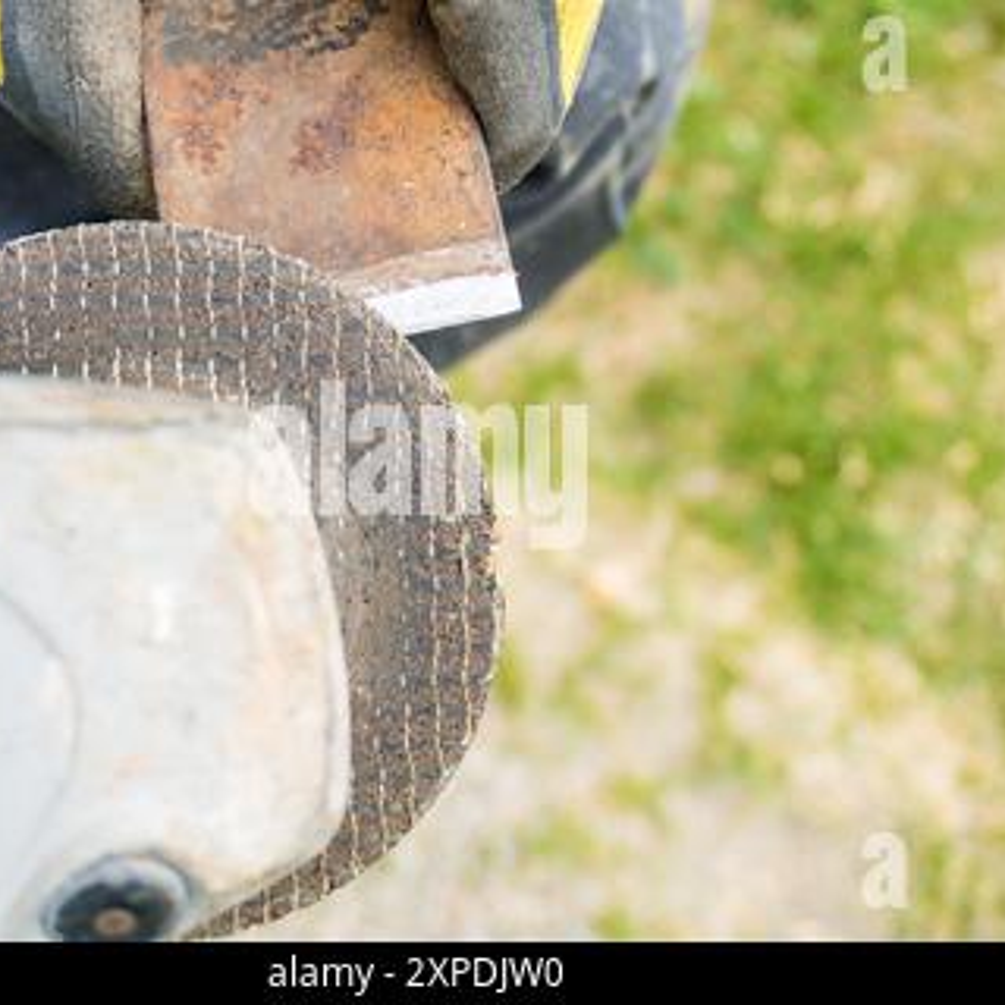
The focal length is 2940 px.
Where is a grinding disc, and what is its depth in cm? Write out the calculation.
Pixel: (265, 362)
Edge pixels: (70, 230), (472, 733)
Size in pixels = √((472 − 70)² + (733 − 230)²) = 644 px
Real size ≈ 11.2 cm
Depth = focal length × real size ÷ size in pixels = 2940 × 11.2 ÷ 644 = 51.1 cm
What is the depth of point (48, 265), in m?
0.511
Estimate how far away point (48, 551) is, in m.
0.450
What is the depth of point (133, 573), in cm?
45.0
